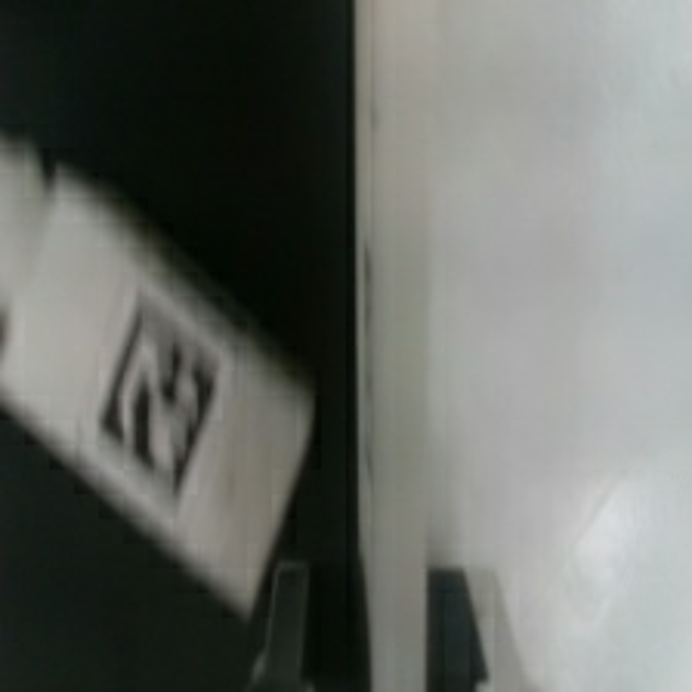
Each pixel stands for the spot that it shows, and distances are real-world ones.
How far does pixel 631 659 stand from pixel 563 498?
0.105 feet

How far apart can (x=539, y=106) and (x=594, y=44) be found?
0.017 metres

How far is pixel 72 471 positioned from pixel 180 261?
0.045 metres

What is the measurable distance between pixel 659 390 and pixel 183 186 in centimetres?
13.3

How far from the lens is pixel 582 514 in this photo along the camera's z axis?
0.132 metres

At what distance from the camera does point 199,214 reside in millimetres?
136

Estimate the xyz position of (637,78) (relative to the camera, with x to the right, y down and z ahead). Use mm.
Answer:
(75, -38, 127)

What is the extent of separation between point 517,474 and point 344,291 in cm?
5.5

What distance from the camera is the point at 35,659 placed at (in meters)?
0.138

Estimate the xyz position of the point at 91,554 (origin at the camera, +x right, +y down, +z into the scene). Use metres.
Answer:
(-0.073, 0.034, 0.138)

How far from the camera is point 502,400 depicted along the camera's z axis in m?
0.131

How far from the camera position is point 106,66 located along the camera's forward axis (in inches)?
5.25

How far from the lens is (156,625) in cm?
14.0

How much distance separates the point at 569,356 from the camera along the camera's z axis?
13.0cm

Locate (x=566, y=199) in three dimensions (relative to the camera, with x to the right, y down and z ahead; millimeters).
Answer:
(56, -21, 128)

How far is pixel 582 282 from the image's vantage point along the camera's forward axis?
12.9 centimetres

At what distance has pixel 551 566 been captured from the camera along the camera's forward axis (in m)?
0.133
